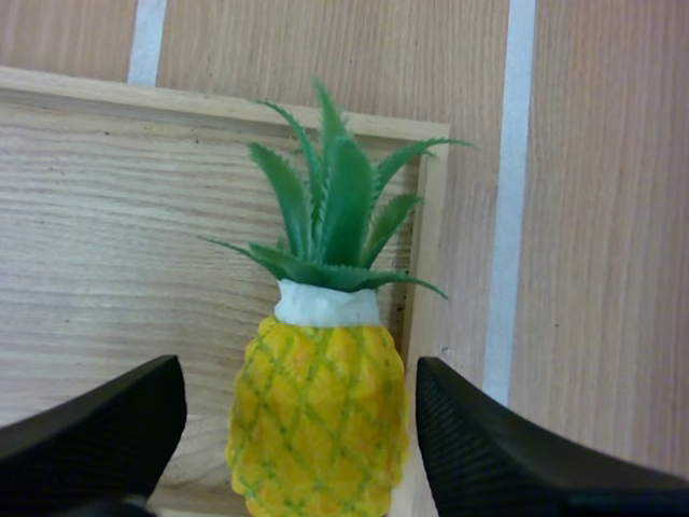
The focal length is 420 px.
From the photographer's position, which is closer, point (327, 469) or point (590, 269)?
point (327, 469)

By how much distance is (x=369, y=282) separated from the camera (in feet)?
0.411

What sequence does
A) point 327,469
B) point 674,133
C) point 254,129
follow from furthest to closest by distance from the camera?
point 674,133 → point 254,129 → point 327,469

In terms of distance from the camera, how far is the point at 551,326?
180mm

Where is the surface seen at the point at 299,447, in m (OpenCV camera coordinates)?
(-0.012, 0.049, 0.109)

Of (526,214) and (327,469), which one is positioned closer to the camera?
(327,469)

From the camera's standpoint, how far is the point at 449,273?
0.588 feet

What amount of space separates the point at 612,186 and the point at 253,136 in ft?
0.517

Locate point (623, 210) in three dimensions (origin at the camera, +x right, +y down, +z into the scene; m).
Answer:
(0.123, -0.023, 0.183)

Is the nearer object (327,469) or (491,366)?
(327,469)

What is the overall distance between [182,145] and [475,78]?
5.09 inches

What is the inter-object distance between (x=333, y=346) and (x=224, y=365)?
70 mm

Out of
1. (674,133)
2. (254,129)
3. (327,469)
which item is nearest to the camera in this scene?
(327,469)

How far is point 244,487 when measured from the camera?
0.384 feet

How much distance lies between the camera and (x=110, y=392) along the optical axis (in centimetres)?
8.7

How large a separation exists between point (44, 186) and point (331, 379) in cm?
14.4

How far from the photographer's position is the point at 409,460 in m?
0.151

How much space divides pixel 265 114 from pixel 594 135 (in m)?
0.144

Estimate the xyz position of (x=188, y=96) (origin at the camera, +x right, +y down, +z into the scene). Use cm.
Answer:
(-5.9, -6.2, 15.5)

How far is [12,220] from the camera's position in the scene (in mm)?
166

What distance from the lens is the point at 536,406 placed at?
178 millimetres

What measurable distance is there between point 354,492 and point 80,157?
162 millimetres

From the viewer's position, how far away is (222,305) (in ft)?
0.548
